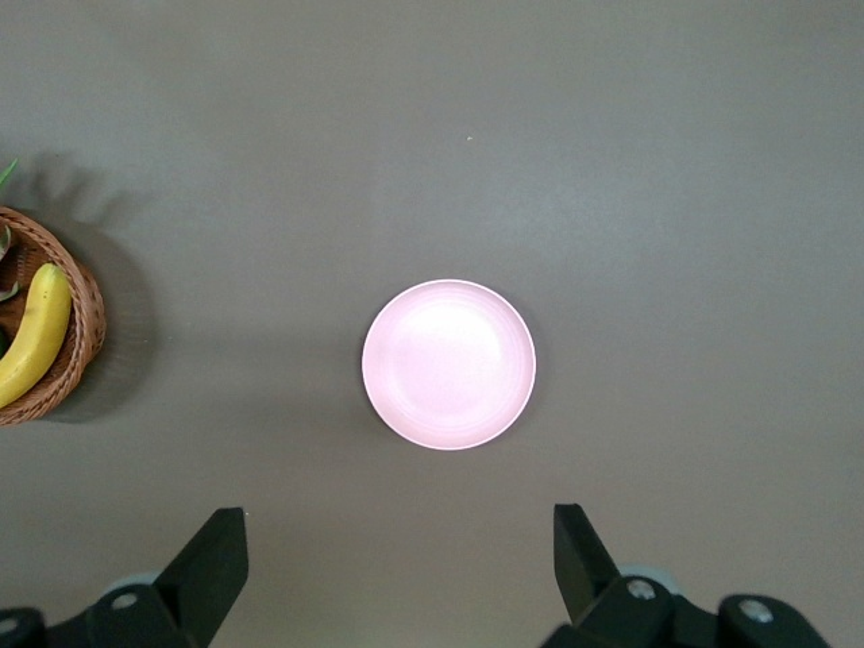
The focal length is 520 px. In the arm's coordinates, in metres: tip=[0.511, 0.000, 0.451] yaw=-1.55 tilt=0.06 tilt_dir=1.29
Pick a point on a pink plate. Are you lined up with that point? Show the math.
Pink plate: pixel (447, 363)
Going straight down, the gripper lands at: (445, 340)
Error right in the picture ≈ 0.001 m
Error up in the picture ≈ -0.027 m
Picture right, in the arm's axes = (cos(yaw), sin(yaw)) = (cos(-1.55), sin(-1.55)) = (0.021, -1.000)
Picture up, in the arm's axes = (-sin(yaw), cos(yaw)) = (1.000, 0.021)
Move = error right × picture right + error up × picture up = 0.001 × (0.021, -1.000) + (-0.027) × (1.000, 0.021) = (-0.027, -0.002) m
Goal = tip + move = (0.511, 0.000) + (-0.027, -0.002) = (0.484, -0.002) m
Distance to move = √((-0.027)² + (-0.002)²) = 0.027 m
Lined up (within 0.02 m)? 0.027 ≥ 0.02, so no
